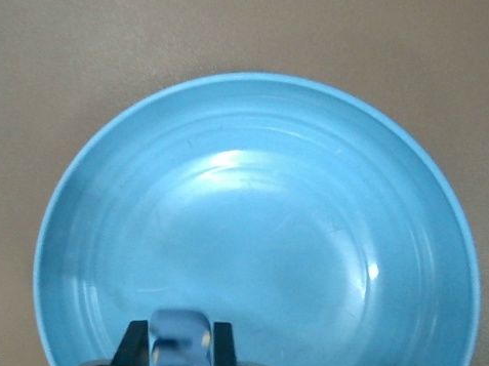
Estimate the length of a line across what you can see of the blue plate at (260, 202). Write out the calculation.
Real span ≈ 19.0 cm
Edge pixels: (48, 208), (478, 279)
Span in pixels = sqrt((478 - 48)^2 + (279 - 208)^2) = 436 px
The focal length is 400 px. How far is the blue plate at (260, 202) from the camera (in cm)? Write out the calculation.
Depth = focal length * real span / span in pixels = 400 * 19.0 / 436 = 17.4 cm
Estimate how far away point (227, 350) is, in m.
0.136
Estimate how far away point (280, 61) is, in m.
0.191
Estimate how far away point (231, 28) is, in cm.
19.3
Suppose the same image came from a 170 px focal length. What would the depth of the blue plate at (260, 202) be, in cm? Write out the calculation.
Depth = focal length * real span / span in pixels = 170 * 19.0 / 436 = 7.4 cm
